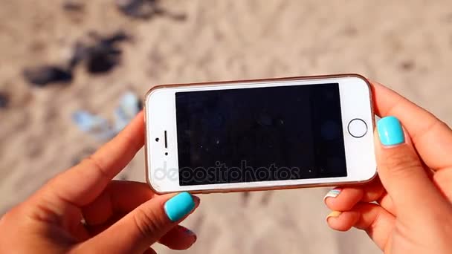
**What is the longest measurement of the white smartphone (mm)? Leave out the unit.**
123

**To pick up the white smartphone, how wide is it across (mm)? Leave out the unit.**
58

